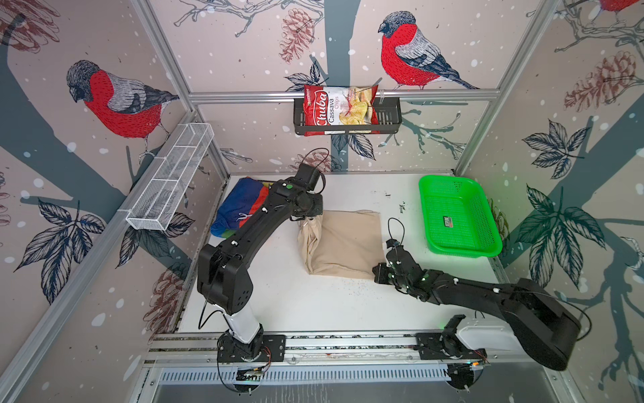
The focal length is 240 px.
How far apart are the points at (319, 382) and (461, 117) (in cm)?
112.0
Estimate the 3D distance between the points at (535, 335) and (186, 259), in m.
1.06
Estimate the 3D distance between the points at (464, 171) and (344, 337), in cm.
98.7
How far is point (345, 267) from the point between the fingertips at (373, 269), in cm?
10.1
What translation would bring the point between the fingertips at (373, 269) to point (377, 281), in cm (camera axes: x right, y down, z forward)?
-0.8, 0.6, -11.0
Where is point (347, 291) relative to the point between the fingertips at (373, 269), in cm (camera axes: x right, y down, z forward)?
-9.6, 7.1, -2.3
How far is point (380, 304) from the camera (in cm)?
84.0
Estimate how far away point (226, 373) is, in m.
0.71
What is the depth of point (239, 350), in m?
0.69
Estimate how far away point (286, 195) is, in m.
0.58
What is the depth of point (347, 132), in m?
0.94
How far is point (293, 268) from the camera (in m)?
0.93
